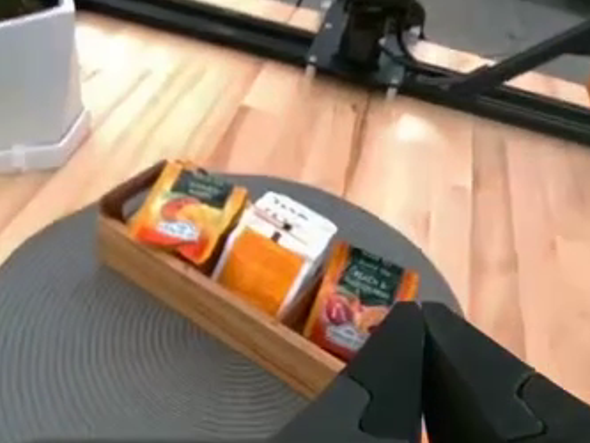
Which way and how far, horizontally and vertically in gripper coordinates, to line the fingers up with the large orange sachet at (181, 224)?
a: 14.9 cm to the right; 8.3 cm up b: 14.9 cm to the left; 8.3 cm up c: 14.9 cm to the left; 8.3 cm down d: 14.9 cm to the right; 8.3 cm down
c
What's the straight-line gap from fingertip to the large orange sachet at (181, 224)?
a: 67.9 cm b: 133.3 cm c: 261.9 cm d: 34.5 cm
d
